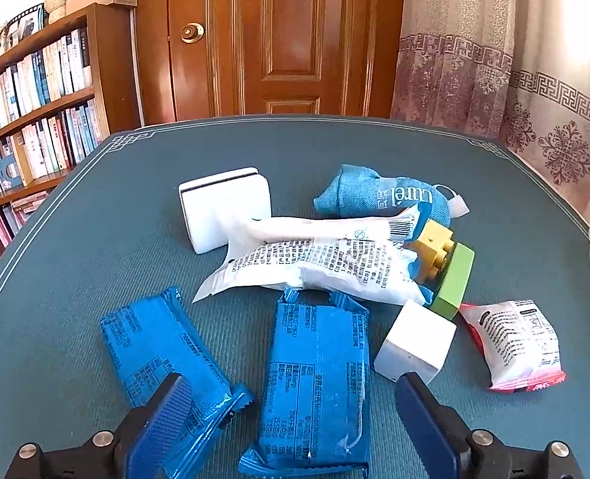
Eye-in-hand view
- camera proximity the spot at pixel (72, 109) vs the spot at pixel (78, 309): The spot at pixel (78, 309)
- depth separation the blue packet at pixel (314, 384) to the spot at pixel (154, 213): 13.9 centimetres
- deeper object, the spot at pixel (257, 402) vs the spot at pixel (93, 315): The spot at pixel (93, 315)
- distance from camera to the spot at pixel (126, 324): 13.2 centimetres
